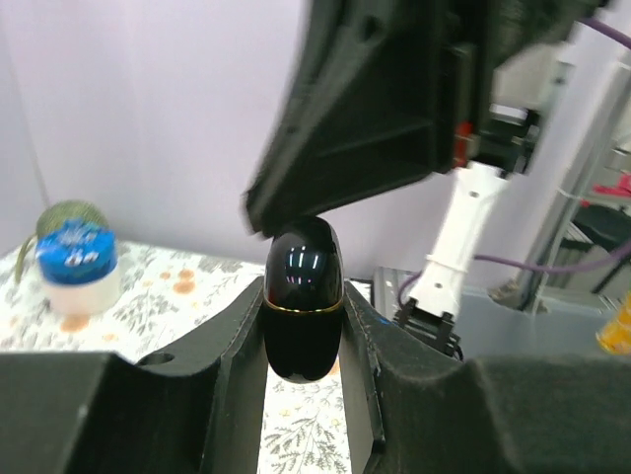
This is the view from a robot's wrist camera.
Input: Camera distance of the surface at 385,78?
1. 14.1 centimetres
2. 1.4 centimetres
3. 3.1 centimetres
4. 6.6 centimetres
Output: 1
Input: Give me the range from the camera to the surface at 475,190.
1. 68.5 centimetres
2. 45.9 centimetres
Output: 2
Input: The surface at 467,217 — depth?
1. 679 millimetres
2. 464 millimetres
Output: 2
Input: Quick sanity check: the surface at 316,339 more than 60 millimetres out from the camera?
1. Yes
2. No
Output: 1
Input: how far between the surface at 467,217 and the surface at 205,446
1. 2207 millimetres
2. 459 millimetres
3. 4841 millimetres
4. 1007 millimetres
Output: 2
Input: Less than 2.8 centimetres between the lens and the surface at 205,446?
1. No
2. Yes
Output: 1
